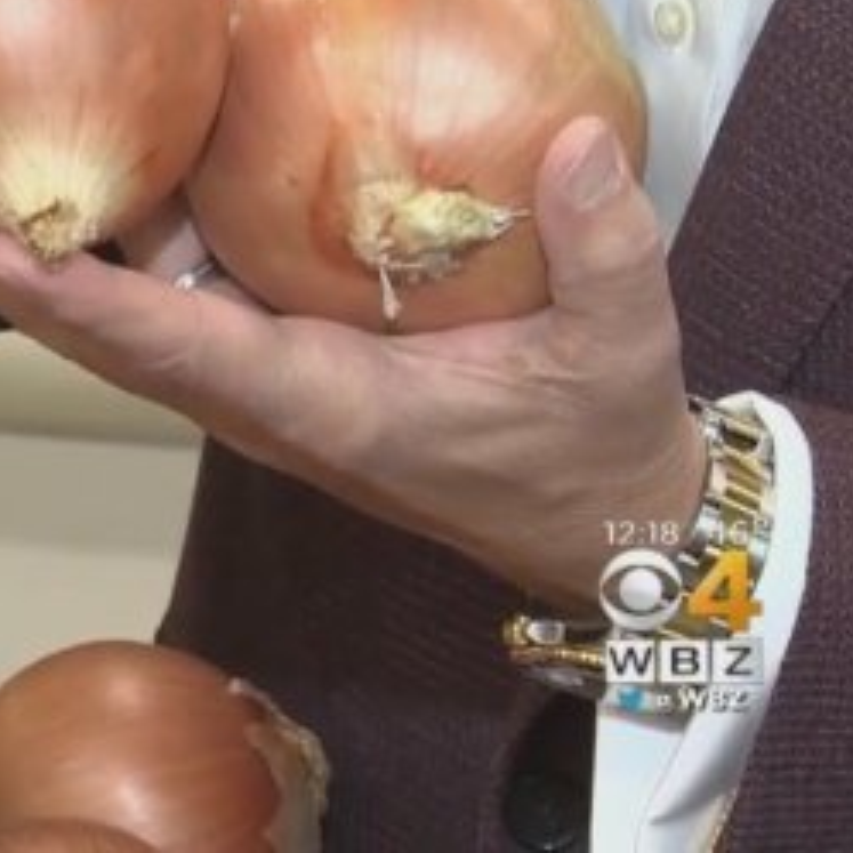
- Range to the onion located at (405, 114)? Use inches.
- The distance from the camera to the onion located at (405, 114) is 39.2 in.
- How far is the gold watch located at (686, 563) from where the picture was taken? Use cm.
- The camera sees the gold watch located at (686, 563) at a depth of 106.8 cm.
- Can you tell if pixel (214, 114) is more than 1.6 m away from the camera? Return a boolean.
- false
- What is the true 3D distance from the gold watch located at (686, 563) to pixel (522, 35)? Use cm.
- Straight-line distance, the gold watch located at (686, 563) to pixel (522, 35): 15.5 cm.
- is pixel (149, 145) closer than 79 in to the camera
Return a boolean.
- true
